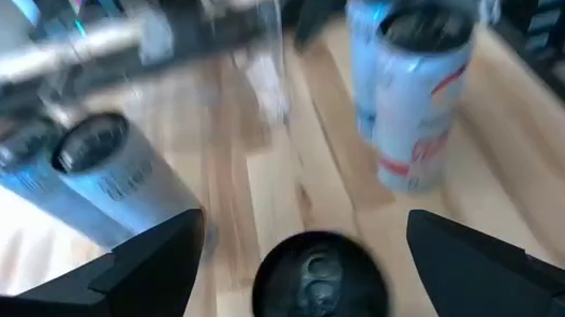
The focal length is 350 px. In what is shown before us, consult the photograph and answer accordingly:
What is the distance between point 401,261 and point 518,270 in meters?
0.233

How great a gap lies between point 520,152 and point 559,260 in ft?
0.333

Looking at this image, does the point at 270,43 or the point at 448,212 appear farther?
the point at 270,43

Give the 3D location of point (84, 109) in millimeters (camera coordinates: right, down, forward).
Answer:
(-291, -71, 504)

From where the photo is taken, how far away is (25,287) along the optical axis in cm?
34.6

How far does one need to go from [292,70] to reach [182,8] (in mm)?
171

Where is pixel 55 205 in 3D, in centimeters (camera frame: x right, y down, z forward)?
(-16.6, 3.4, 24.9)

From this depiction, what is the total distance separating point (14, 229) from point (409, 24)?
0.461 m

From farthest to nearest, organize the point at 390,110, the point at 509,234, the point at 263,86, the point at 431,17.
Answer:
the point at 263,86 → the point at 509,234 → the point at 390,110 → the point at 431,17

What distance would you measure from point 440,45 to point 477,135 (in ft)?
0.562

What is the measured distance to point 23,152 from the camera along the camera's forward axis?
23.0cm

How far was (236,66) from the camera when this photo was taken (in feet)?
1.588

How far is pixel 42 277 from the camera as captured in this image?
0.349 meters

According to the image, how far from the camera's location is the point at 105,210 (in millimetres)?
233

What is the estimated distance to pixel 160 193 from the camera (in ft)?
0.808

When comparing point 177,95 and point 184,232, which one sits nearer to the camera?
point 184,232

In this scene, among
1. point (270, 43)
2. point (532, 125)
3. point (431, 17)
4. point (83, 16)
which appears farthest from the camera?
point (83, 16)

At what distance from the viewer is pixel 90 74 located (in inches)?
20.95

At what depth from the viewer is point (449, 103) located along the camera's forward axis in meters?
0.232

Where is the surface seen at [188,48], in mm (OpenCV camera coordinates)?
(-138, -161, 508)

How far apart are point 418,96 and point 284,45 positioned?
0.301 metres

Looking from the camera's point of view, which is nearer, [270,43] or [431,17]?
[431,17]

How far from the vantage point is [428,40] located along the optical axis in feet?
0.685
